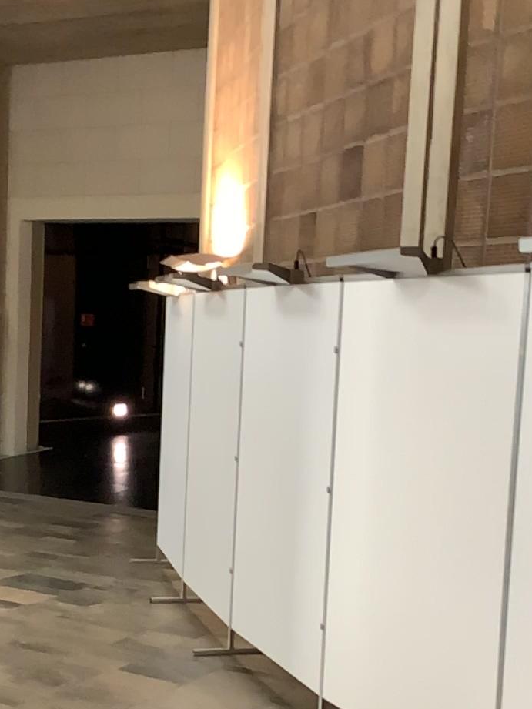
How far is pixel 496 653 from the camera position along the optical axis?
414 centimetres

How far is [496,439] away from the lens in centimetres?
416

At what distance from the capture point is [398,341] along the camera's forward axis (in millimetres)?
4787

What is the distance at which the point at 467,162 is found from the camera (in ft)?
16.0
